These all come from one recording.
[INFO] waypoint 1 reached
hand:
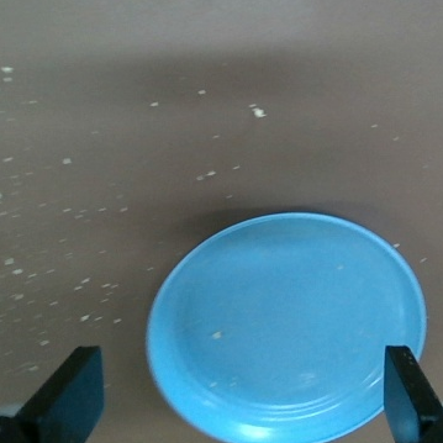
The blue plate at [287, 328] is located 203 mm from the end effector's fingertips.
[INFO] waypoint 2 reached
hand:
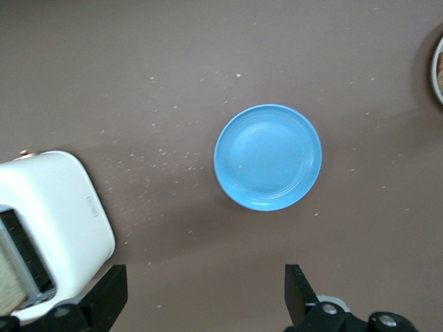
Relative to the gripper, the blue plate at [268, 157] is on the right.
